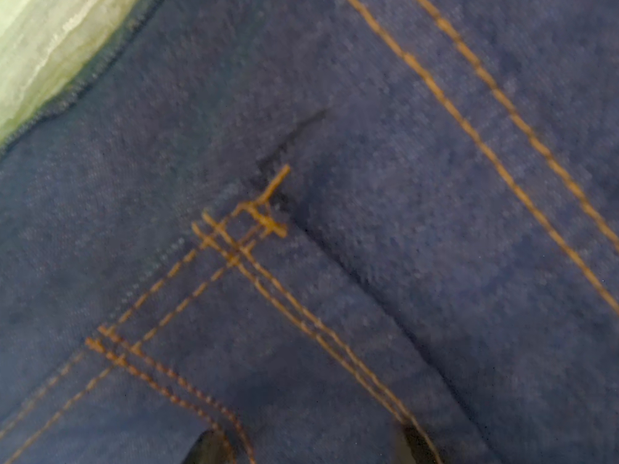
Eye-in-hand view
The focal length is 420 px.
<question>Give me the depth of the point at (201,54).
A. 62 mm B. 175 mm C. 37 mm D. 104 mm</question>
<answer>D.</answer>
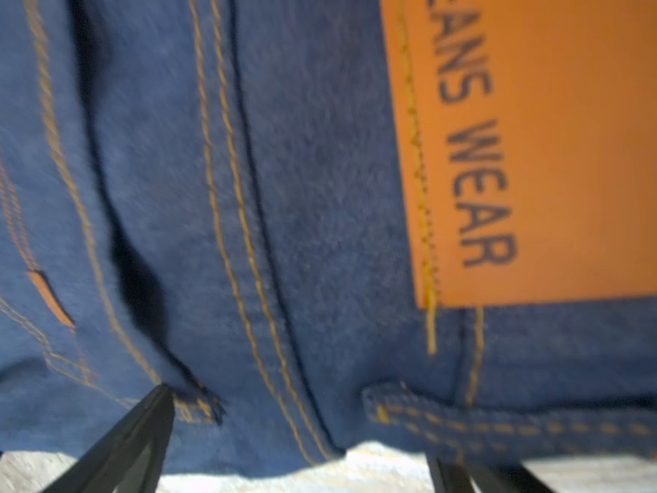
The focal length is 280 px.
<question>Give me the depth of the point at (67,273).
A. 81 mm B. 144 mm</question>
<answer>A.</answer>
